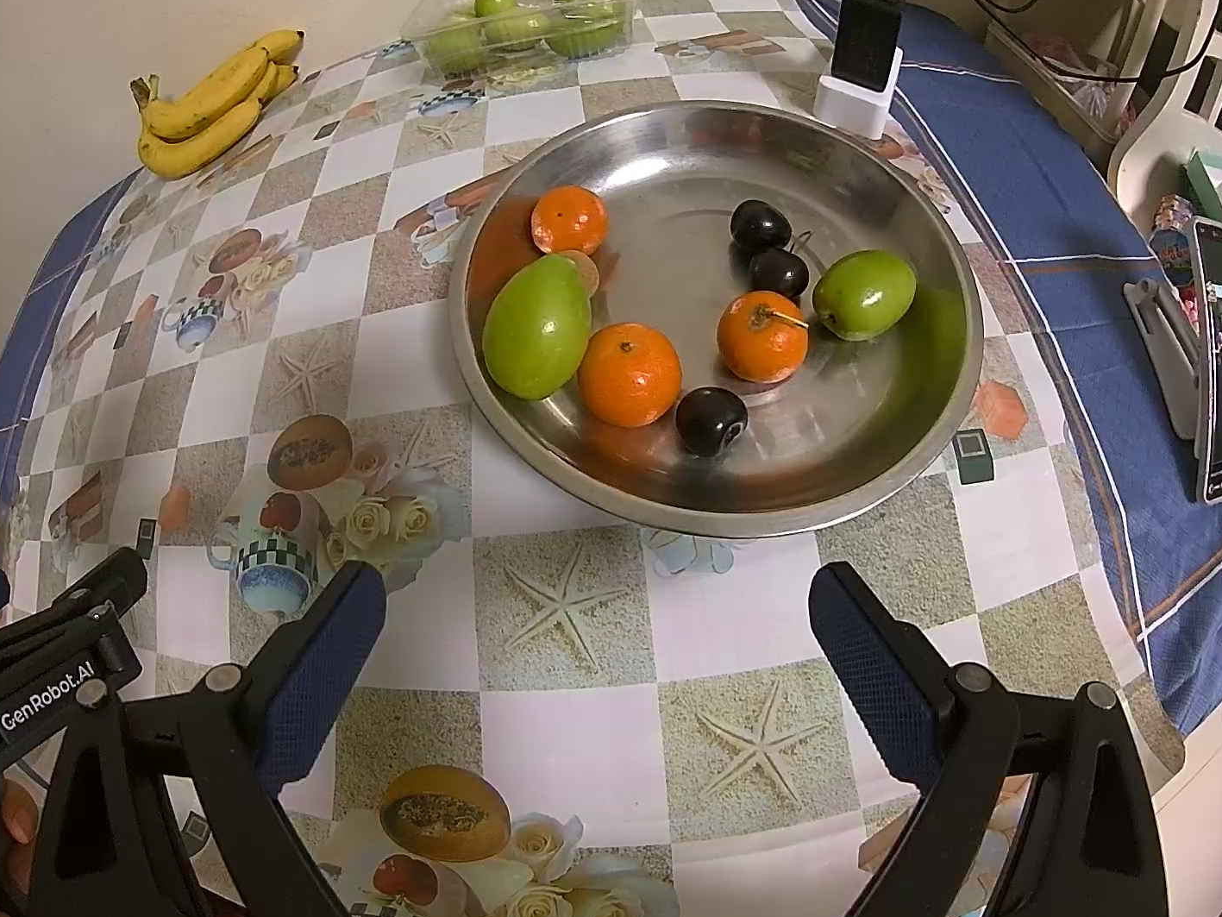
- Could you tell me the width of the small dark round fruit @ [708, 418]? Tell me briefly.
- Looks like 2.7 cm.
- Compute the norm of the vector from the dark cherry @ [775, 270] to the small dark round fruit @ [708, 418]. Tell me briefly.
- About 7.9 cm, straight-line.
